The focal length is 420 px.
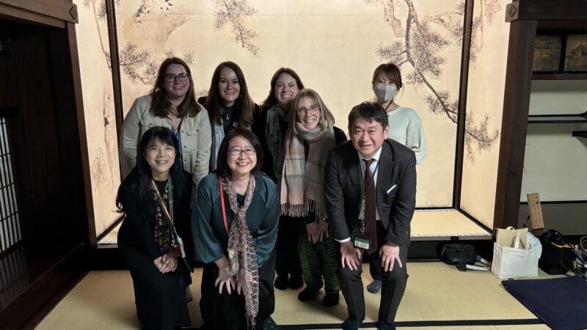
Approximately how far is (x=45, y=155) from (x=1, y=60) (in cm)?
65

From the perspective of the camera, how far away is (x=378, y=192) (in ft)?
7.22

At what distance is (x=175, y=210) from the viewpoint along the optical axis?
2207 millimetres

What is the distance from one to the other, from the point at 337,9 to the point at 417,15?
2.19 ft

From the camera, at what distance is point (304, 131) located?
2.31 m

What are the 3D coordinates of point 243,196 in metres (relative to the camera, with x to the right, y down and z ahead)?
(-0.25, 0.16, 2.10)

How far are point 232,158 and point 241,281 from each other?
62cm

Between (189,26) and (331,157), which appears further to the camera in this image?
(189,26)

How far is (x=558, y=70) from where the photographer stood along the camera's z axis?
10.6 feet

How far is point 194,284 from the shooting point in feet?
9.48

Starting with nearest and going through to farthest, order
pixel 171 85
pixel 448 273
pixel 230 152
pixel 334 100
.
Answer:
1. pixel 230 152
2. pixel 171 85
3. pixel 448 273
4. pixel 334 100

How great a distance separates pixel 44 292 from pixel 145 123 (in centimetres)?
124

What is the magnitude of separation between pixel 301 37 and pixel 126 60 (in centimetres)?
145

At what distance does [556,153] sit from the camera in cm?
366

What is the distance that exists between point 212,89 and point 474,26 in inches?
89.0

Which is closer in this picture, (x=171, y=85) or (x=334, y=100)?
(x=171, y=85)

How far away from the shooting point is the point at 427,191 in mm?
3844

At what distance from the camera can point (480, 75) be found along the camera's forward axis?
3.41 m

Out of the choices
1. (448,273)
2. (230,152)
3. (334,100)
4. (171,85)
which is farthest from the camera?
(334,100)

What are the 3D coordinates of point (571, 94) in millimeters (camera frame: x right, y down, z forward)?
(2317, -585, 3537)

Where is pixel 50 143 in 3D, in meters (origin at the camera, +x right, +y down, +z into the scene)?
(-1.66, -0.15, 2.89)

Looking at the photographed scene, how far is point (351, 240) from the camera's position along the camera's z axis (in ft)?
7.48

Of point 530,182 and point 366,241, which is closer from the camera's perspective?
point 366,241
